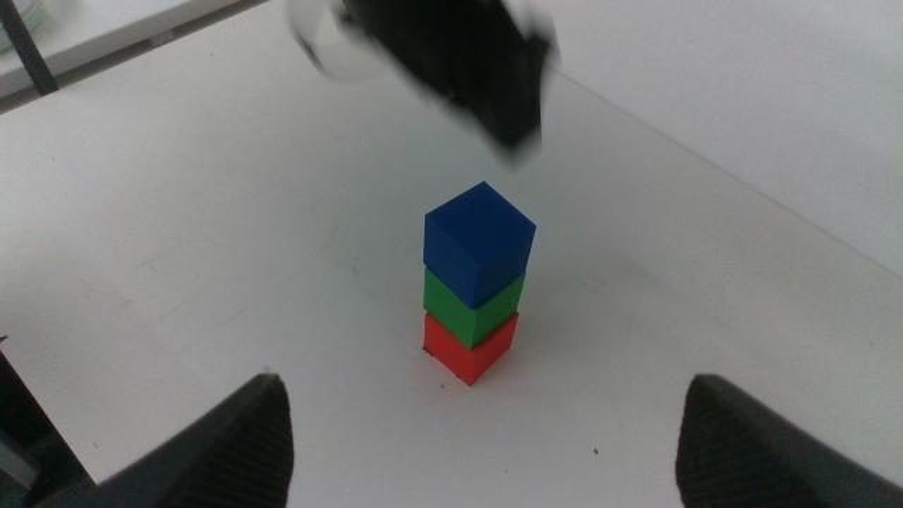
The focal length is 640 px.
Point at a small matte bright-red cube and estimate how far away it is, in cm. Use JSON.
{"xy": [469, 361], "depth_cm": 47.1}
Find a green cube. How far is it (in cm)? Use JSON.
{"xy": [471, 323], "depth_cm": 43.1}
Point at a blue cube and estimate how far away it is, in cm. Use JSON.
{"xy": [477, 237], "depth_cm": 39.0}
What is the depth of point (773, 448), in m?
0.089
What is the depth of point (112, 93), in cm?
67.4
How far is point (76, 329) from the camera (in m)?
0.508
